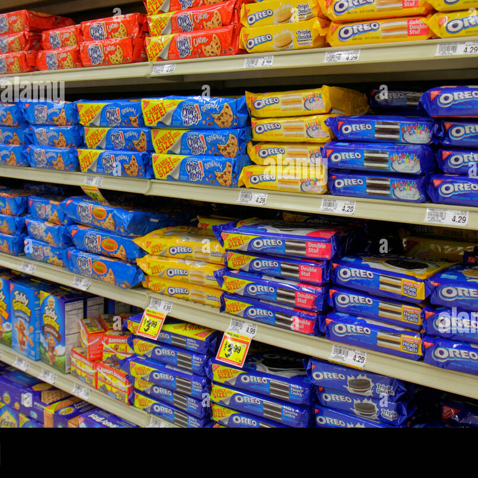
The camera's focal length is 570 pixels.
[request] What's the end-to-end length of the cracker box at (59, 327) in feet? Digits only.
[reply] 0.7
